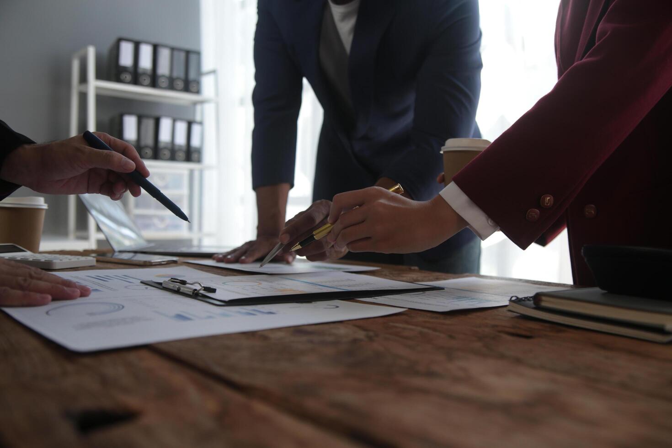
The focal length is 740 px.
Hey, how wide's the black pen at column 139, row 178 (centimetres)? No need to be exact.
Around 1 centimetre.

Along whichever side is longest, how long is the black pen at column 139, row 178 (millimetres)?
Around 146 millimetres.

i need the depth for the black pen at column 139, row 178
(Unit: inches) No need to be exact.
Around 31 inches.

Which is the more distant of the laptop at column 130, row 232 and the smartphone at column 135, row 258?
The laptop.

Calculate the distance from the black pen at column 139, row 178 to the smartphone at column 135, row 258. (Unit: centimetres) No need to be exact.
Around 16 centimetres.

